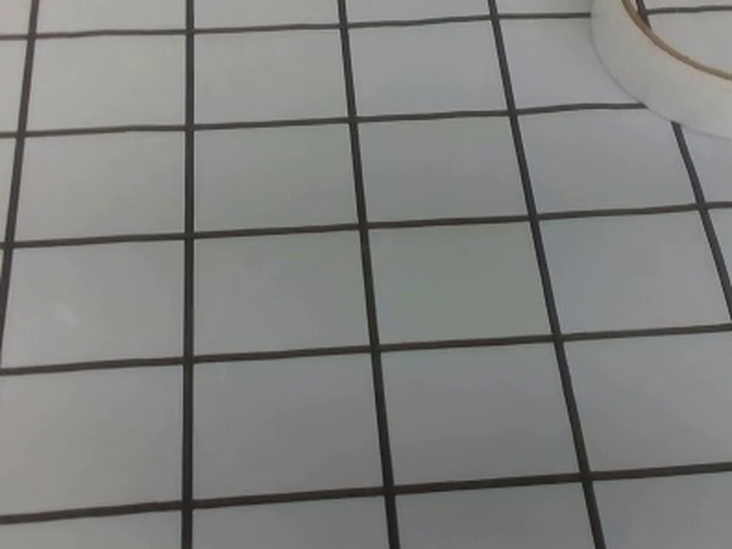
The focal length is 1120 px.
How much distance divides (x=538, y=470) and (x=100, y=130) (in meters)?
0.168

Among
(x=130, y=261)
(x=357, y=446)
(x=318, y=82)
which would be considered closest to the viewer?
(x=357, y=446)

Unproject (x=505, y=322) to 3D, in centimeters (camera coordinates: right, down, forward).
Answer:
(3.8, 1.3, 30.5)

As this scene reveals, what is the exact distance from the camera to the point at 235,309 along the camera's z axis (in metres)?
0.307

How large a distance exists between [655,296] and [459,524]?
0.291 feet

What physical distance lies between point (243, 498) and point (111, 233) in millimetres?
92

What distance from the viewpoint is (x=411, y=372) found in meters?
0.295

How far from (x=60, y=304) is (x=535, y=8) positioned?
0.602 ft

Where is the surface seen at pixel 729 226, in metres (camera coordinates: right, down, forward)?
(0.105, -0.014, 0.325)

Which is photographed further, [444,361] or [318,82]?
[318,82]

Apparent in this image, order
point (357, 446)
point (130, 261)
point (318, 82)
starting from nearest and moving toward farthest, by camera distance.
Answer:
point (357, 446)
point (130, 261)
point (318, 82)

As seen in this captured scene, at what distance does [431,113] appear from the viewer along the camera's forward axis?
0.350 meters

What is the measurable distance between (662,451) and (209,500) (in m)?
0.114

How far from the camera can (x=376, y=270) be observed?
0.315 metres

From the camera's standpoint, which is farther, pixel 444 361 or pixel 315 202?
pixel 315 202

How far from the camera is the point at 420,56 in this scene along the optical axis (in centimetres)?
36.5

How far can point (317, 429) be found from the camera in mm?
285

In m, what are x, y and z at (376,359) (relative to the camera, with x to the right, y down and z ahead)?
(0.003, 0.023, 0.298)

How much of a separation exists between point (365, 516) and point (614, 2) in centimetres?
18.4

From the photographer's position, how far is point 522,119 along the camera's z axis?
0.349 m

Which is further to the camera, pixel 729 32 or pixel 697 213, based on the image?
pixel 729 32

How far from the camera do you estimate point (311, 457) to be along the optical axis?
281 millimetres

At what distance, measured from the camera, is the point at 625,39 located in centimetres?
34.9
